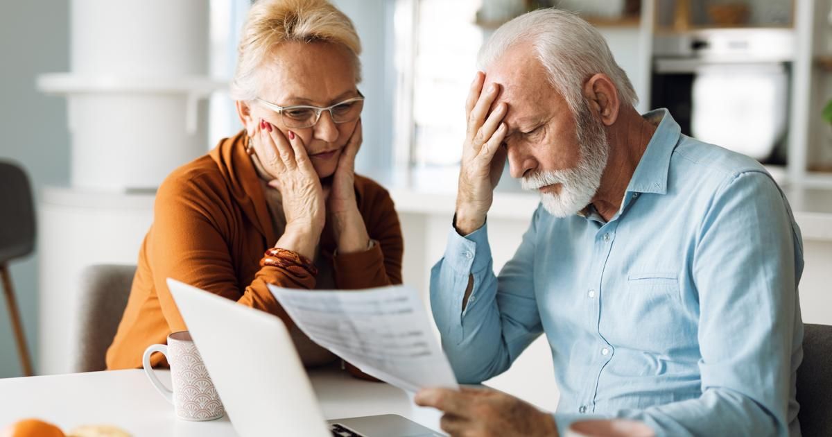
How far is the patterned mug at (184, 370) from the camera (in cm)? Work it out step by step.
Edge pixels: (168, 335), (207, 421)
True size ≈ 12.3 cm
Size in the image = √((207 - 168)² + (421 - 335)²) = 94 px
Focal length ≈ 910 px
Depth = focal length · true size / size in the image = 910 · 12.3 / 94 = 119.1 cm
